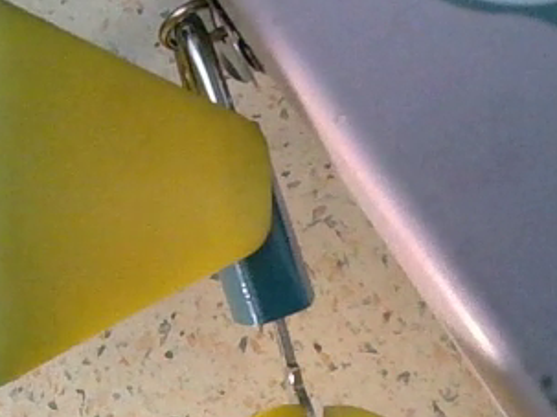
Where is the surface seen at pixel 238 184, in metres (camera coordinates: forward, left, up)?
(0.081, 0.004, 0.003)

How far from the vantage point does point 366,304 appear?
0.485ft

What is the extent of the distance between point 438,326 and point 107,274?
0.287 ft

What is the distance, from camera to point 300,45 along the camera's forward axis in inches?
2.24

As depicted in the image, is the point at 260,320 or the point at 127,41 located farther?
the point at 127,41

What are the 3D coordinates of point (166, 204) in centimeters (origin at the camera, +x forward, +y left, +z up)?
(7.3, 1.1, 0.0)

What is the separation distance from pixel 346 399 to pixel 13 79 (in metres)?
0.103

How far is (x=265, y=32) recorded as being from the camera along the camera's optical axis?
59 mm

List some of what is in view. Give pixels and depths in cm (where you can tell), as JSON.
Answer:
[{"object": "padlock", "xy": [265, 281], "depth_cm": 8.8}, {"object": "key", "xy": [293, 375]}]

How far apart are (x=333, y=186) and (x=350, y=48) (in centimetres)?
10.2

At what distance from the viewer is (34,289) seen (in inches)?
2.49

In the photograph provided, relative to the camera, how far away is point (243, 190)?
8.1cm

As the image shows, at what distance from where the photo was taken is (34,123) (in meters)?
0.063

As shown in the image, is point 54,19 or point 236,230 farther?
point 54,19

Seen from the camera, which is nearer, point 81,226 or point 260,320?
point 81,226

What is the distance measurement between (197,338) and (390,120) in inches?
4.68

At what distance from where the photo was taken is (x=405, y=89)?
2.10 inches

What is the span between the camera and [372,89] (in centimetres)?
5.4
